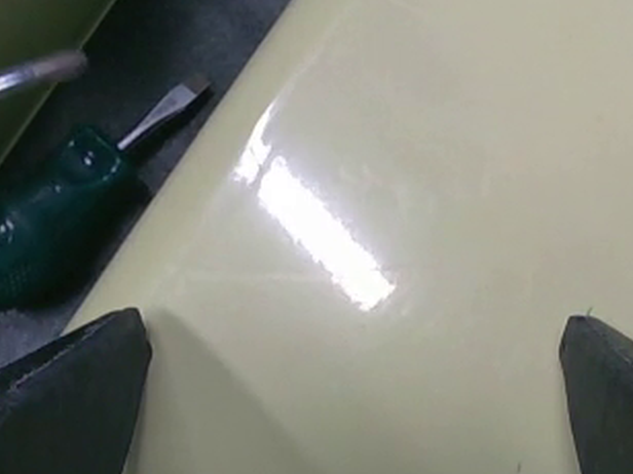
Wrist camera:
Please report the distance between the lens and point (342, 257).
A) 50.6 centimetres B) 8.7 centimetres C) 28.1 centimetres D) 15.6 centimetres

D

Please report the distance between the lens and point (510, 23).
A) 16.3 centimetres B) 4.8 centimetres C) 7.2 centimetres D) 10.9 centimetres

A

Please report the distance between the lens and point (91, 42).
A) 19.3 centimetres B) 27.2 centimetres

B

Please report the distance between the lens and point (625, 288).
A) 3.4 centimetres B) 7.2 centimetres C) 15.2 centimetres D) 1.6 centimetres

C

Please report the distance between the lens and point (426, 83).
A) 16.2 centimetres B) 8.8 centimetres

A

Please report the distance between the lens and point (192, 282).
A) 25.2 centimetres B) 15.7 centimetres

B

